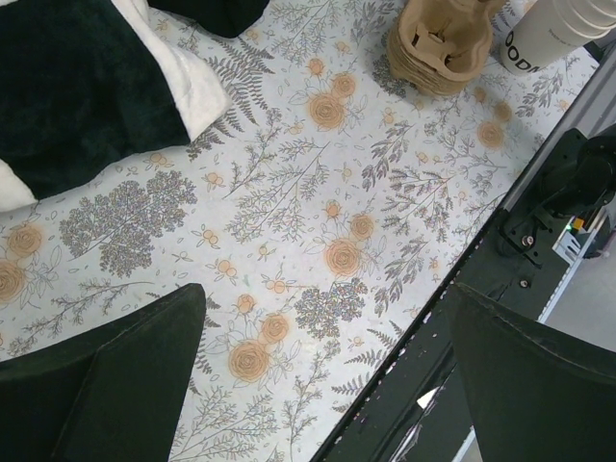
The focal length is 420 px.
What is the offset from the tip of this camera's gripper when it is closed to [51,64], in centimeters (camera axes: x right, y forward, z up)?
(-19.4, 16.5, 14.3)

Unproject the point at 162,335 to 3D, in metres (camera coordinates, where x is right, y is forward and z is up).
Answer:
(-0.039, 0.112, -0.028)

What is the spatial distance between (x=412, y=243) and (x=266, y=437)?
261 mm

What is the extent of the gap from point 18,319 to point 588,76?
30.14 inches

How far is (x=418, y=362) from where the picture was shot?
17.87 inches

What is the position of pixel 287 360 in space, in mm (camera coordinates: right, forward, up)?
(-21, 428, -134)

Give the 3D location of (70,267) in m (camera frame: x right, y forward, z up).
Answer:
(-0.224, 0.404, -0.034)

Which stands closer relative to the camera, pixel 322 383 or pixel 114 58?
pixel 114 58

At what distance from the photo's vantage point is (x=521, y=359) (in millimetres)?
89

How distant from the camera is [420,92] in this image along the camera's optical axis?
0.52m

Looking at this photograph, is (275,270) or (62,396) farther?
(275,270)

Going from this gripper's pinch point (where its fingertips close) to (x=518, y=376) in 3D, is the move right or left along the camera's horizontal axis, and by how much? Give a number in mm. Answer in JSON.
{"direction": "right", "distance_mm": 40}

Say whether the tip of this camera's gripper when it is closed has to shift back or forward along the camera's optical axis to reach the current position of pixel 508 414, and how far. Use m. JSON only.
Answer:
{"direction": "back", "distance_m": 0.054}

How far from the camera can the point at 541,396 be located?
0.262 ft

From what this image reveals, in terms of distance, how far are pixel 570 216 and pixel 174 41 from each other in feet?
1.69

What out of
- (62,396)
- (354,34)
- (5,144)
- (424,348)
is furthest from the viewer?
(354,34)

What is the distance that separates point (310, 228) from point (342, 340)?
0.412 feet

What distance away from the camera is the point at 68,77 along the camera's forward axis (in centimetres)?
32.4

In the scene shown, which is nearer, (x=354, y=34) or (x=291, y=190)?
(x=291, y=190)

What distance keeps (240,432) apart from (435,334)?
0.23 meters

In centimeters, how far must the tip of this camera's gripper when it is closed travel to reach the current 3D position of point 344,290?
30.9

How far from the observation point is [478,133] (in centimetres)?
52.4

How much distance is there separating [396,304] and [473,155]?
8.59 inches

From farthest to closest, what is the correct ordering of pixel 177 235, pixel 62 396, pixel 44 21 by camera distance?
1. pixel 177 235
2. pixel 44 21
3. pixel 62 396

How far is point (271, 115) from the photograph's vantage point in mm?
470

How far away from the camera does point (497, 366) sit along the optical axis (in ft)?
0.33

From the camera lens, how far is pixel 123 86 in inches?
13.82
